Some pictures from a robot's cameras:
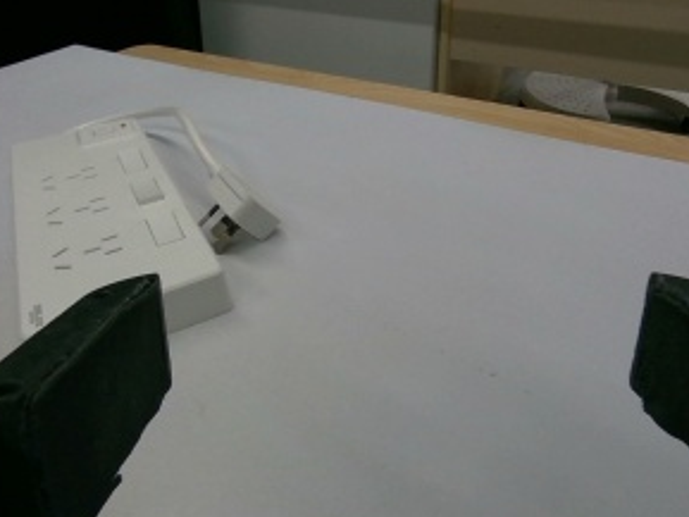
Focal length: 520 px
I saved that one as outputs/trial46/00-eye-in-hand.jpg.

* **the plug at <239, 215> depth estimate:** 27.1 centimetres
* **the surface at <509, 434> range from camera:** 18.9 centimetres
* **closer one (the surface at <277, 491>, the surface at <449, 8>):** the surface at <277, 491>
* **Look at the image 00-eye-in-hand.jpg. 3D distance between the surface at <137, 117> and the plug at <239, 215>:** 20.2 centimetres
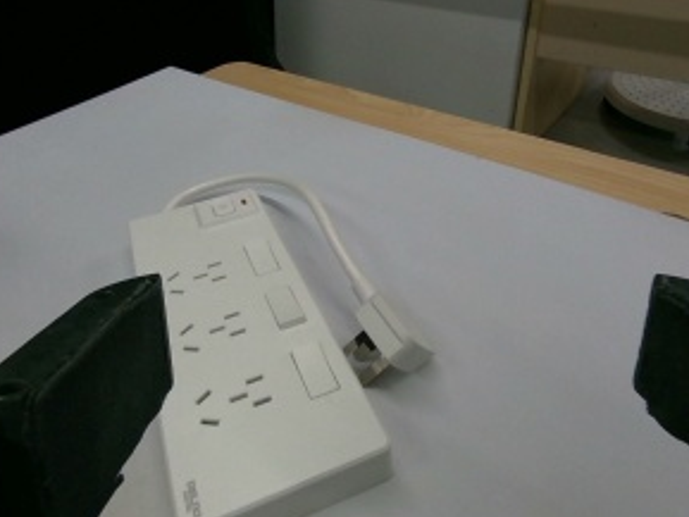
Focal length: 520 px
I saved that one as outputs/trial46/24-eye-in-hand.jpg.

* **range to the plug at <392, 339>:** 23.8 centimetres
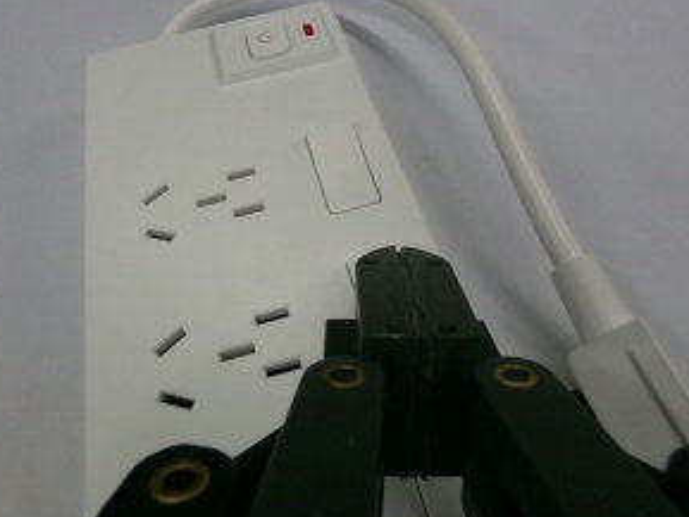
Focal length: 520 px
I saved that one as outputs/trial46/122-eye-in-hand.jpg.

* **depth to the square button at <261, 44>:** 16.4 centimetres
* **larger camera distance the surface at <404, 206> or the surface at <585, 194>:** the surface at <585, 194>
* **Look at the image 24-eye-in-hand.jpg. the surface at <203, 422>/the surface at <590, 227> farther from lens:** the surface at <590, 227>
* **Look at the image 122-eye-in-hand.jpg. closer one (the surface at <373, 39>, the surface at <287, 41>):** the surface at <287, 41>
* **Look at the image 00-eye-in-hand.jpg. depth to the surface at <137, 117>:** 41.4 centimetres
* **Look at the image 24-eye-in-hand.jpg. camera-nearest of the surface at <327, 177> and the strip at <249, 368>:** the strip at <249, 368>
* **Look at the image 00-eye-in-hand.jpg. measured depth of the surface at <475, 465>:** 18.0 centimetres
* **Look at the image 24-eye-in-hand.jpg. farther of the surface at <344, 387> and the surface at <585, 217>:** the surface at <585, 217>
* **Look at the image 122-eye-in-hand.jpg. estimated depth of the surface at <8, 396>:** 13.8 centimetres
